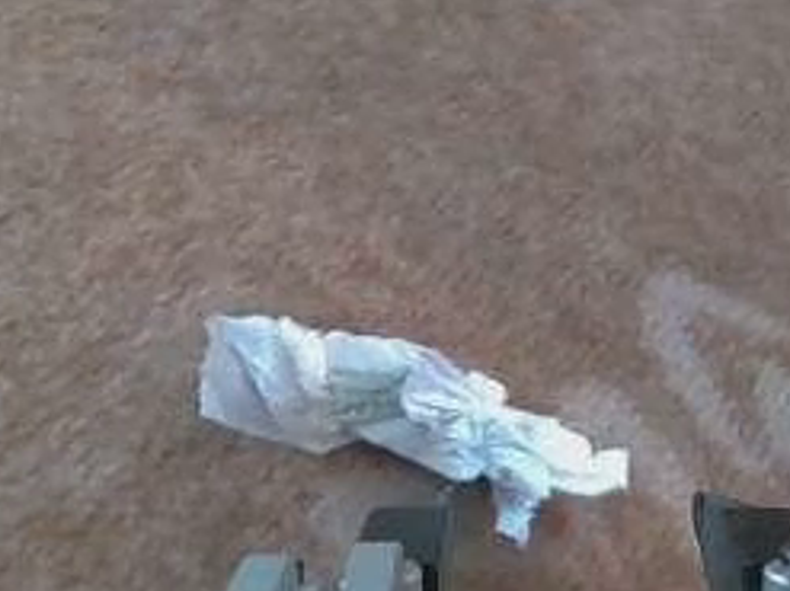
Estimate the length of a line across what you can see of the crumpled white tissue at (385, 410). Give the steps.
True size: about 7.9 cm
Edge pixels: (206, 340), (596, 494)
Apparent size = sqrt((596 - 206)^2 + (494 - 340)^2) = 419 px
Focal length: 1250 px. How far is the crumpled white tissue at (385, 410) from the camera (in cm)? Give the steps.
Distance from the camera = focal length * true size / apparent size = 1250 * 7.9 / 419 = 23.6 cm
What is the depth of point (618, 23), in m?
0.361
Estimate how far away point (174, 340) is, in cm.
23.6
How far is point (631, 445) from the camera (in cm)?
26.0
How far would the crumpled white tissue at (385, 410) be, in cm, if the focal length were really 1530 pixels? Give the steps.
Distance from the camera = focal length * true size / apparent size = 1530 * 7.9 / 419 = 28.8 cm
